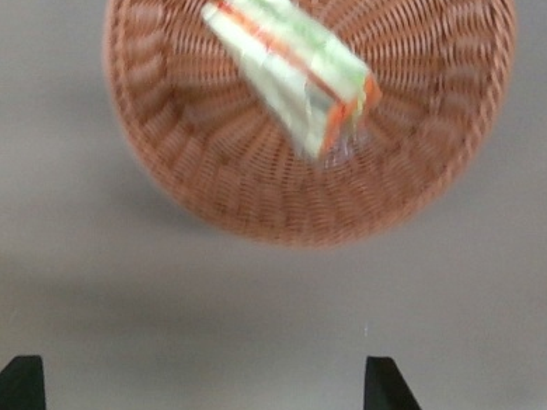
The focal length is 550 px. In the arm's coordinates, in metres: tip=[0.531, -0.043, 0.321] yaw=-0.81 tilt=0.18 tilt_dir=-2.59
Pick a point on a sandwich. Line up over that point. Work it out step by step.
Sandwich: at (291, 63)
Going straight down, the gripper lands at: (245, 131)
Error right in the image ≈ 0.033 m
Error up in the image ≈ 0.064 m
Image right, in the arm's axes = (cos(yaw), sin(yaw)) = (cos(-0.81), sin(-0.81)) = (0.689, -0.724)
Image up, in the arm's axes = (-sin(yaw), cos(yaw)) = (0.724, 0.689)
Move = error right × image right + error up × image up = 0.033 × (0.689, -0.724) + 0.064 × (0.724, 0.689) = (0.069, 0.020) m
Target = tip + move = (0.531, -0.043) + (0.069, 0.020) = (0.600, -0.023) m
Distance to move = √(0.069² + 0.020²) = 0.072 m
Lined up before moving (within 0.02 m)? 0.072 ≥ 0.02, so no
